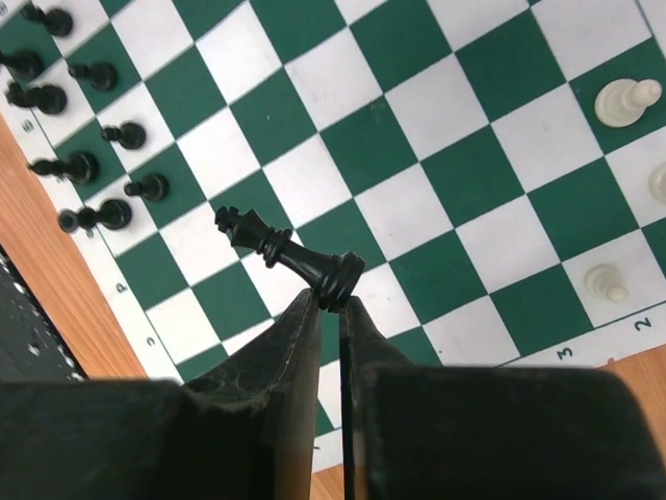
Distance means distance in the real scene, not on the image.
**how far apart point x=324, y=295 and point x=7, y=366
Use a full sentence.**
The direct distance between point x=324, y=295 and point x=7, y=366 works out to 296 mm.

**From the camera, how far is point x=17, y=63? Tell me briefly.**
In camera coordinates, point x=17, y=63 has a depth of 253 mm.

**How far does point x=498, y=148 lie from the point of view of this shot? Tell me briefly.**
The camera is separated from point x=498, y=148 by 206 mm.

**Of the two, point x=341, y=42 and point x=7, y=366, which one is farther back? Use a full sentence.**
Between point x=341, y=42 and point x=7, y=366, the greater distance from the camera belongs to point x=7, y=366.

**Measure how far point x=633, y=289 and point x=502, y=195 are from each other. Tell me briefly.**
Straight-line distance, point x=633, y=289 to point x=502, y=195: 75 mm.

**What's the camera depth reading for point x=324, y=295? Tell me briefly.**
Point x=324, y=295 lies at roughly 127 mm from the camera.

**i need the depth for point x=633, y=289
Tell me briefly.**
Along the camera's viewing axis, point x=633, y=289 is 203 mm out.

**Point x=502, y=195 — depth? Use a full sentence.**
From the viewpoint of this photo, point x=502, y=195 is 210 mm away.

